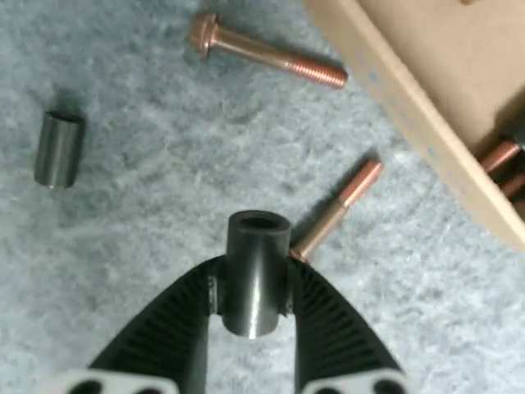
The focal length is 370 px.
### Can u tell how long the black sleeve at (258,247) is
Roughly 4.0 cm.

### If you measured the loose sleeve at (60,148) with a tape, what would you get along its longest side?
Roughly 3.7 cm.

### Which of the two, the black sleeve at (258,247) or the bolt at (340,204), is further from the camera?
The bolt.

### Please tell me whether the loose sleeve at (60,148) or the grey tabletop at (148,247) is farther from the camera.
The grey tabletop.

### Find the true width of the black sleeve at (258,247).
Roughly 2.3 cm.

